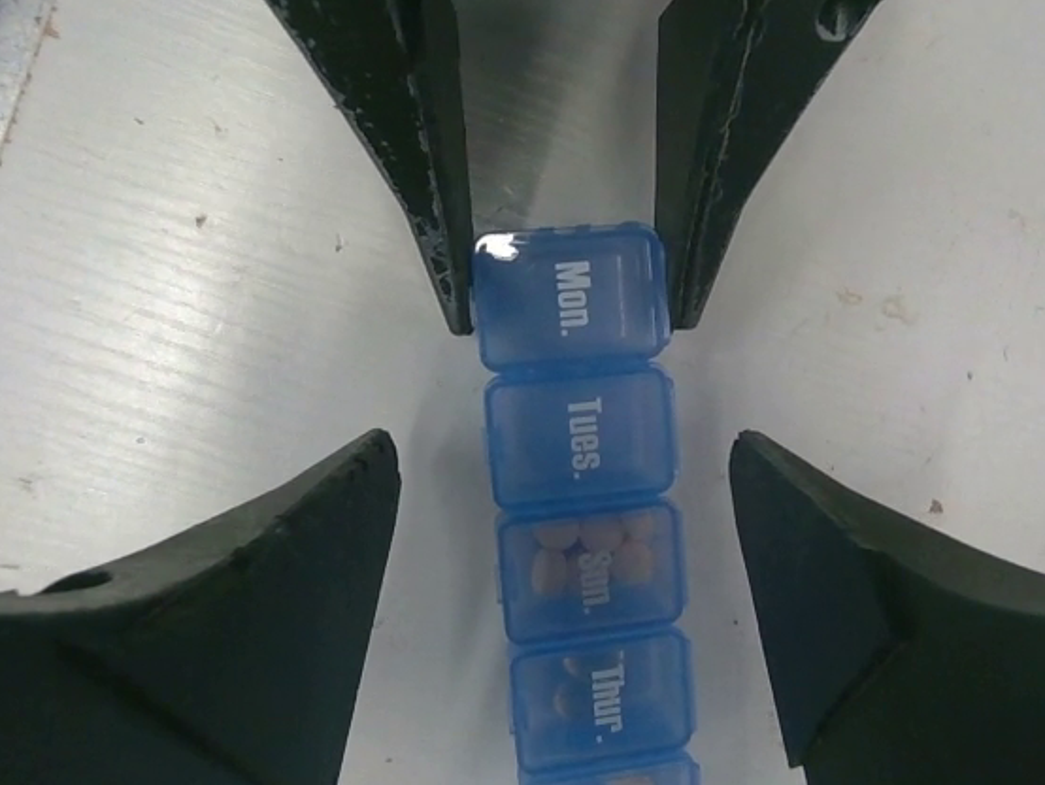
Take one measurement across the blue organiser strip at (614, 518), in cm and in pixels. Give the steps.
Actual size ≈ 3.8 cm
Edge pixels: (498, 527), (678, 514)
Apparent size = sqrt((678 - 498)^2 + (527 - 514)^2) = 180 px
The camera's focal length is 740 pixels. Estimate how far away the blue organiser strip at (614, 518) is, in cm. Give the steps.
Distance from the camera = focal length * actual size / apparent size = 740 * 3.8 / 180 = 15.6 cm
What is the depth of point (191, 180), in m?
0.16
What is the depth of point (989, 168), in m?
0.19
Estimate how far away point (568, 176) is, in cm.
17.0
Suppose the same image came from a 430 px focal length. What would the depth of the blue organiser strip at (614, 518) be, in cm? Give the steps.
Distance from the camera = focal length * actual size / apparent size = 430 * 3.8 / 180 = 9.1 cm
